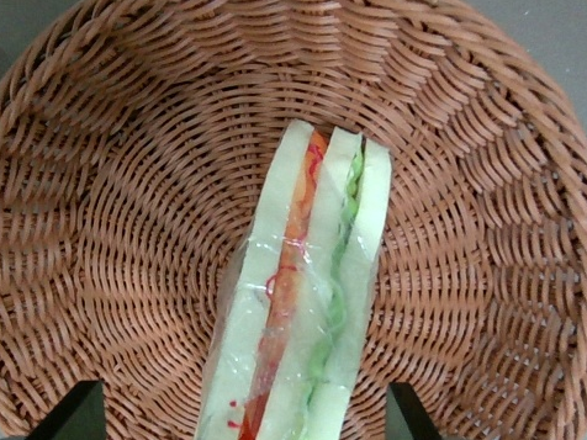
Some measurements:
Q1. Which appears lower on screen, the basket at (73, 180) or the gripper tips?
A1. The gripper tips

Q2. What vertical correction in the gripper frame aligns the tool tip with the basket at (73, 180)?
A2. Up: 2.6 inches

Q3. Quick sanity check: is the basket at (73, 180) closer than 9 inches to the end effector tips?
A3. Yes

